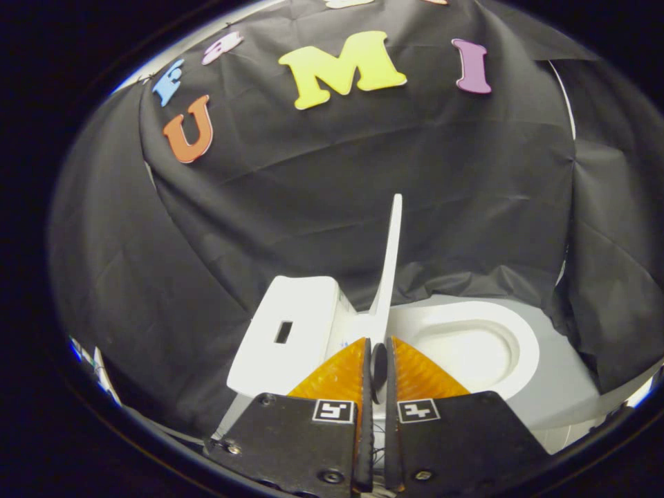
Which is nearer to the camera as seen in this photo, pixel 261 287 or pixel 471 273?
pixel 471 273

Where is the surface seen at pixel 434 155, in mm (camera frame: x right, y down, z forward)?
(361, -407, 701)

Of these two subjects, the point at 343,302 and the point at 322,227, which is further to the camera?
the point at 322,227

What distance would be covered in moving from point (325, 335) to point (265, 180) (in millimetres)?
756

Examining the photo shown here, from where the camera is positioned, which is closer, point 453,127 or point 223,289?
point 453,127

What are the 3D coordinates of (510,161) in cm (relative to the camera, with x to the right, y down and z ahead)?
(67.3, -41.5, 60.1)

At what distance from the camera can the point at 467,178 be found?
72.6 centimetres

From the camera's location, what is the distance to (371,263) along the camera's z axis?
3.596 ft

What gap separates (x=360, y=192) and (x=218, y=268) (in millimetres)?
915

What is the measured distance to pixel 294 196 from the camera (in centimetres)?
91.5

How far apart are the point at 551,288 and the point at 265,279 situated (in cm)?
162.5

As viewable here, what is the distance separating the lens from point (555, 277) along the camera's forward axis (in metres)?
0.694

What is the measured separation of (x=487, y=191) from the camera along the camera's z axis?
734 millimetres

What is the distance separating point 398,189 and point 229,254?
0.956m

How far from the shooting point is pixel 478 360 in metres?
0.434

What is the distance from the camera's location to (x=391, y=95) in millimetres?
561

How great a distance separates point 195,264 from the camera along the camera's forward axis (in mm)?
1049

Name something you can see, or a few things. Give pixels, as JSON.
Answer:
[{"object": "thin white plastic toilet lid", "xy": [391, 263]}, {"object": "pale grey platform", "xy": [564, 386]}]
